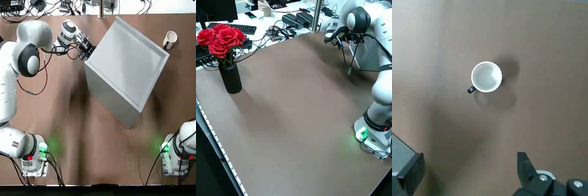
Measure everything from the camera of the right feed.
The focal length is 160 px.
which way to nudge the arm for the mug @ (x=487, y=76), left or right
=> Right
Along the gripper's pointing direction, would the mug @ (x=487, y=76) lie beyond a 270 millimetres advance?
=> Yes
